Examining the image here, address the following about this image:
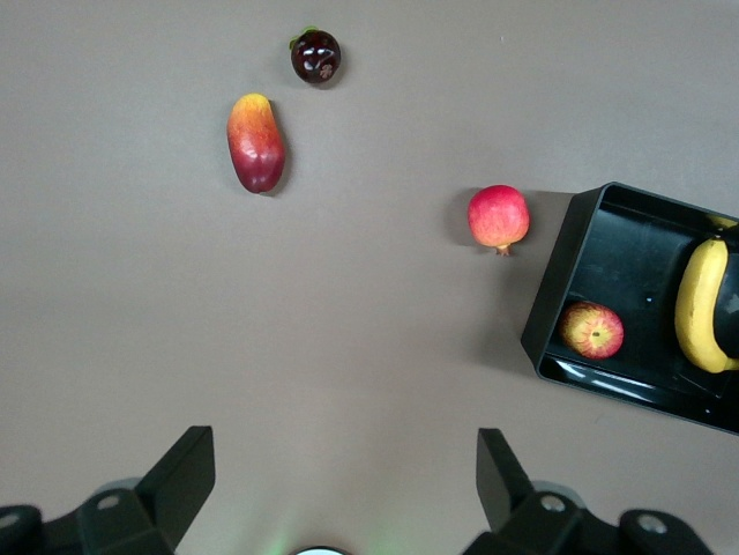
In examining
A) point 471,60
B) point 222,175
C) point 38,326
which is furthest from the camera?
point 38,326

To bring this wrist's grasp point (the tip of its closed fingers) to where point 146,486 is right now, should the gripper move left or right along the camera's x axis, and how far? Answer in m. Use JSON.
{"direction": "left", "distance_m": 0.049}

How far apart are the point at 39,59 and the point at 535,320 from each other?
29.28 inches

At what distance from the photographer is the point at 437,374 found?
64.6 cm

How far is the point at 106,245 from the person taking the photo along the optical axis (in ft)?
2.06

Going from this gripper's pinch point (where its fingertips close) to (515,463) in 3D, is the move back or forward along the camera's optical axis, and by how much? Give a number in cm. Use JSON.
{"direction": "back", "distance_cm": 3.8}

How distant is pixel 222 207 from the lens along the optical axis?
0.61 metres

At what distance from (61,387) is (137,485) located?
695 mm

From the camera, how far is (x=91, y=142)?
23.83 inches

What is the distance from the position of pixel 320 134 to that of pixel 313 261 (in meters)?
0.17

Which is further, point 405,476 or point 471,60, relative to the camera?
point 405,476

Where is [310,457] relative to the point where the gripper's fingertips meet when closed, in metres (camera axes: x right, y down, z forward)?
(-0.085, 0.202, 0.511)

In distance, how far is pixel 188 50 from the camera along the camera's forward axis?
0.58 meters

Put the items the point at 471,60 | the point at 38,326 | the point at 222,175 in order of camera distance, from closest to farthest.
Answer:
the point at 471,60, the point at 222,175, the point at 38,326

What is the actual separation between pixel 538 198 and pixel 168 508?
58.0 centimetres

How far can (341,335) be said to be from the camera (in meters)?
0.64

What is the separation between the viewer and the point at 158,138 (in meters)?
0.60

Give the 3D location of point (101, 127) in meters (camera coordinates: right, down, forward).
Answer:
(-0.369, -0.209, 0.601)

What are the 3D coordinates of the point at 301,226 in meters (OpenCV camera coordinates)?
(-0.098, -0.077, 0.615)

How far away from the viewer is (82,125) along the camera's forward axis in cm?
60.2

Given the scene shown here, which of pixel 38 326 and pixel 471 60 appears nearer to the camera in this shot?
pixel 471 60

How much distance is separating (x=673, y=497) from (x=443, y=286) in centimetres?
47.7

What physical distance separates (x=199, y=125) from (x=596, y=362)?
25.09 inches

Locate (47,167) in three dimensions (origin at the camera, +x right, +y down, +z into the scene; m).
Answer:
(-0.450, -0.159, 0.613)

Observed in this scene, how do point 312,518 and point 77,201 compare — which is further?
point 312,518

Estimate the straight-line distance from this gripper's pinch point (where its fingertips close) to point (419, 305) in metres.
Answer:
0.47

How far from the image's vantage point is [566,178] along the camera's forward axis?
1.943 ft
